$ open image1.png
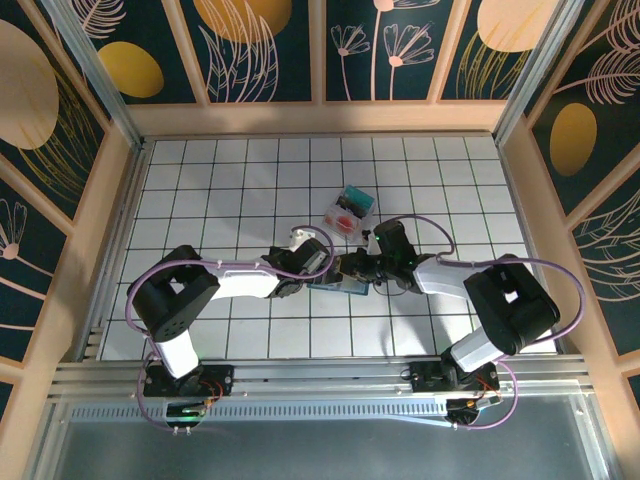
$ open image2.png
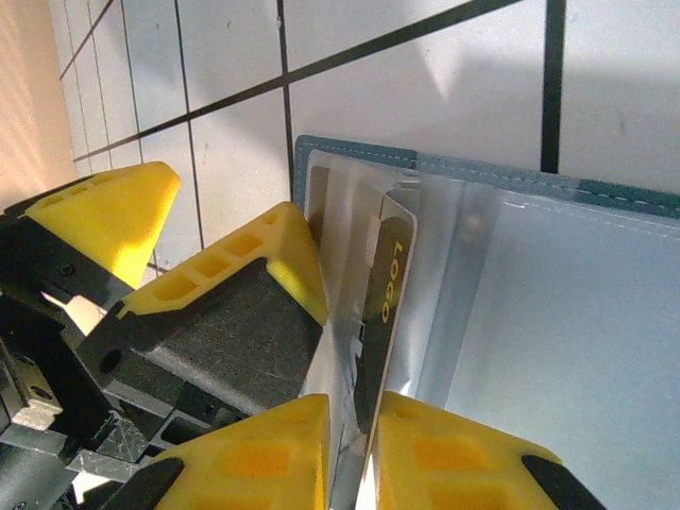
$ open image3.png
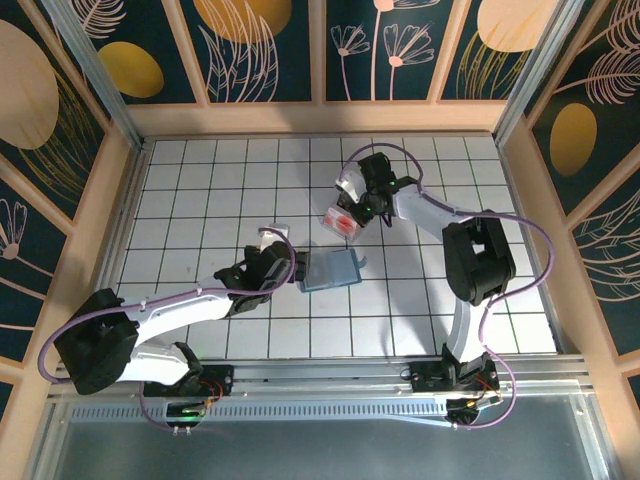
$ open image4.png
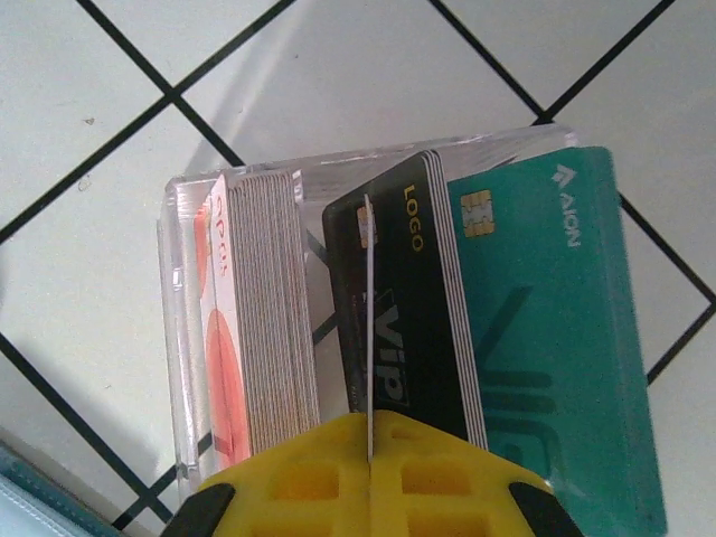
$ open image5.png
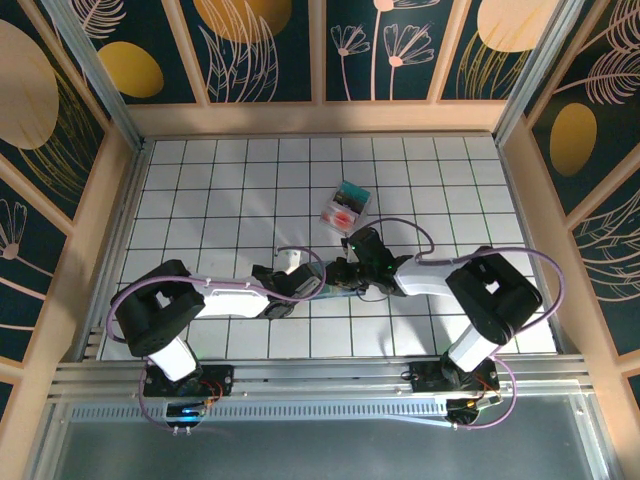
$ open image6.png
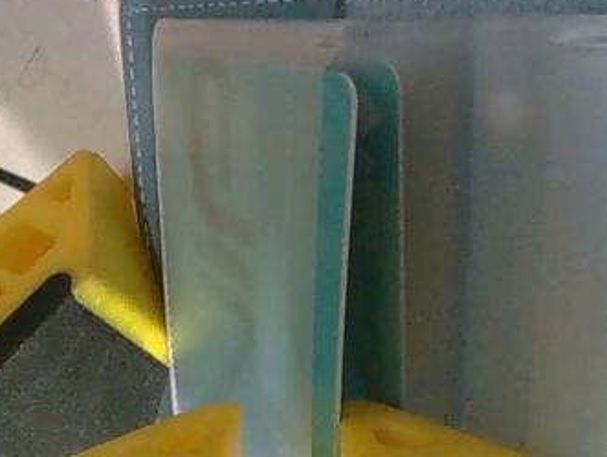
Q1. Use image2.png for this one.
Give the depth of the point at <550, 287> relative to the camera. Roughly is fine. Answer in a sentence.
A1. The point at <550, 287> has a depth from the camera of 9 centimetres.

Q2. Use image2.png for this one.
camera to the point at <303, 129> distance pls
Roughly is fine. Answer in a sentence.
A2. The depth at the point at <303, 129> is 15 centimetres.

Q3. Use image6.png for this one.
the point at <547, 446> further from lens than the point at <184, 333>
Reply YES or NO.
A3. NO.

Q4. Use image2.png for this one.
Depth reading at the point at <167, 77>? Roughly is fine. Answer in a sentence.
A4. The distance between the lens and the point at <167, 77> is 25 centimetres.

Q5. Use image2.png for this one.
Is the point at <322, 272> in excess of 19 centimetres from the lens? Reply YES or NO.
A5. NO.

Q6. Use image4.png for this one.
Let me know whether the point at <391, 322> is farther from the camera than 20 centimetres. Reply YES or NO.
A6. NO.

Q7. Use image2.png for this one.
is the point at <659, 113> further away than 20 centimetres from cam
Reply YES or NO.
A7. NO.

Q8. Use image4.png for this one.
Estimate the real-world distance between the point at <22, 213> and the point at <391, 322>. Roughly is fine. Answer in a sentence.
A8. The distance separating the point at <22, 213> and the point at <391, 322> is roughly 14 centimetres.

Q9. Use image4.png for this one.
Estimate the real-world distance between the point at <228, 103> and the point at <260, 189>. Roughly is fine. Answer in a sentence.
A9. The direct distance between the point at <228, 103> and the point at <260, 189> works out to 8 centimetres.

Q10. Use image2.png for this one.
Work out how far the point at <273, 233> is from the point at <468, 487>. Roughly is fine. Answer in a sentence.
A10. A string stretched from the point at <273, 233> to the point at <468, 487> would measure 9 centimetres.

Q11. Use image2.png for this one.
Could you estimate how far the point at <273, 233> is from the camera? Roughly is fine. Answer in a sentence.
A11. Relative to the camera, the point at <273, 233> sits at a depth of 13 centimetres.

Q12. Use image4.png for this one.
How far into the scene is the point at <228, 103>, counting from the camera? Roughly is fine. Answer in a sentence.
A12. The point at <228, 103> has a depth from the camera of 16 centimetres.

